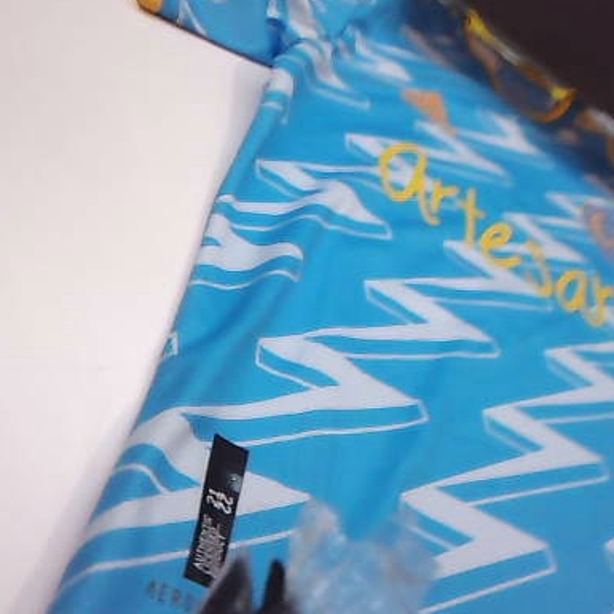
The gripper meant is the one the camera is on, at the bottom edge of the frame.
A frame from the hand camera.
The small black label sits 6.3 in from the gripper's fingertips.
